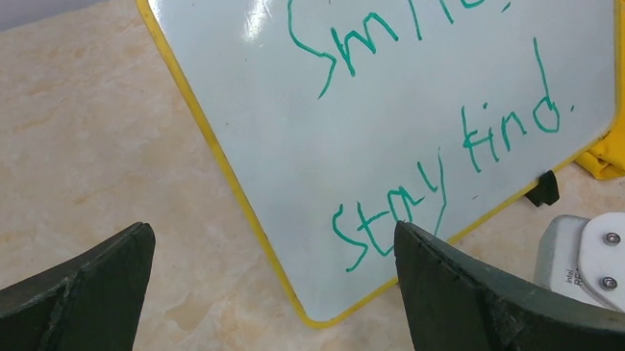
The lateral shift required before the jaws line up with the whiteboard located at (394, 74) is 8.0 cm right.
Along the tool axis, the whiteboard located at (394, 74) sits beyond the tool tip by 15.0 cm.
